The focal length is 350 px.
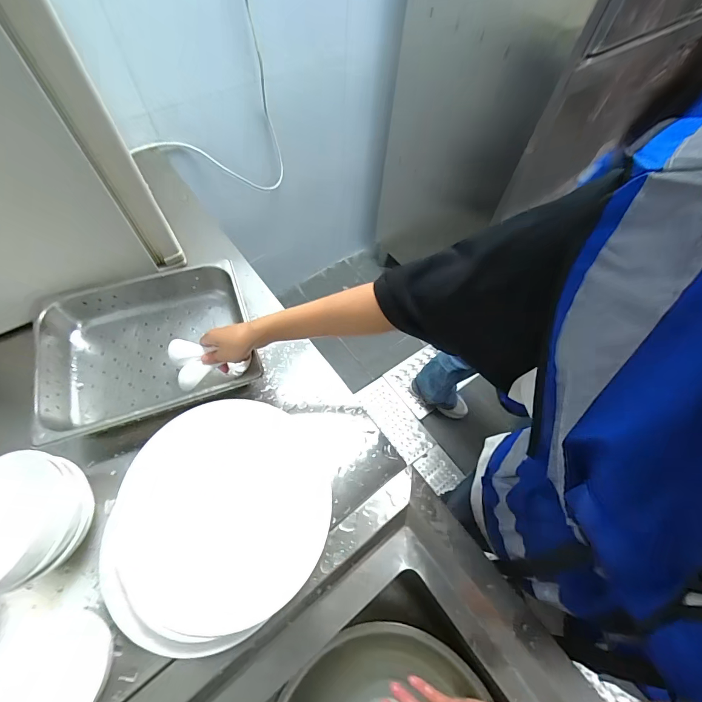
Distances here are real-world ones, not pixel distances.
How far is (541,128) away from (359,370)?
1000mm

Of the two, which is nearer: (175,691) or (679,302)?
(679,302)

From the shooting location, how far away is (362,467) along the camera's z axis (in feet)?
1.783

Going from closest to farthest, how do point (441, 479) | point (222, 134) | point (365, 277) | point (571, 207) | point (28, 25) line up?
point (571, 207) < point (28, 25) < point (222, 134) < point (441, 479) < point (365, 277)

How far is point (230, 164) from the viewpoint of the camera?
111.2 cm

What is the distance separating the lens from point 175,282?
2.084ft

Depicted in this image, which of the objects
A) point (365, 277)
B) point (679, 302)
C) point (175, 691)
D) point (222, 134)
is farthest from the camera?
point (365, 277)

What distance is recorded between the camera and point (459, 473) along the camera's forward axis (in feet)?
4.303

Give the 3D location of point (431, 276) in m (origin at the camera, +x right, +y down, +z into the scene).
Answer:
(0.088, -0.081, 0.377)

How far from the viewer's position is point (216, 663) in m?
0.415

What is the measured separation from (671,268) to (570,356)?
7.5 cm

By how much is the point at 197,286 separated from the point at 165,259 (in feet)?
0.278

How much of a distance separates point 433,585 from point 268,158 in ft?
4.027

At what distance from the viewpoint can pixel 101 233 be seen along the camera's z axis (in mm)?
561

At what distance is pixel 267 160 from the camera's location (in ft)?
3.763

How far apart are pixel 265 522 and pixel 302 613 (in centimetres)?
12.5

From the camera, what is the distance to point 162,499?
450mm

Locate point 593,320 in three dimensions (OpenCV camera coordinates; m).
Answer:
(0.158, -0.020, 0.225)

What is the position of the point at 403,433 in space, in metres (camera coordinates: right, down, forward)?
(0.209, 0.330, 1.379)

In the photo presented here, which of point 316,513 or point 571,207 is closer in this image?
point 571,207

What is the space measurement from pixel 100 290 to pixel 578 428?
0.692 metres

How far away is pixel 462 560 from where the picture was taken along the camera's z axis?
1.589 ft
